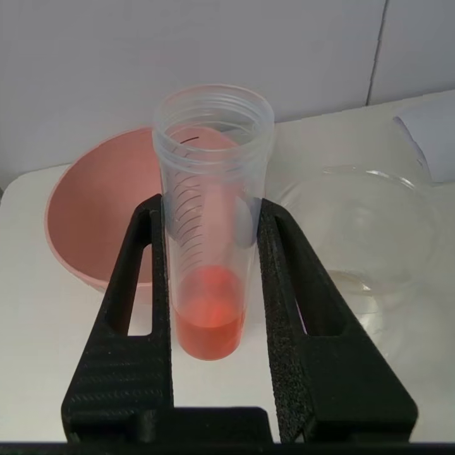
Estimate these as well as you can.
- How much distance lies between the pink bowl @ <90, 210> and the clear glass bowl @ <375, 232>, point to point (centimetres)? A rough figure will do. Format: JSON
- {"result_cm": 23}
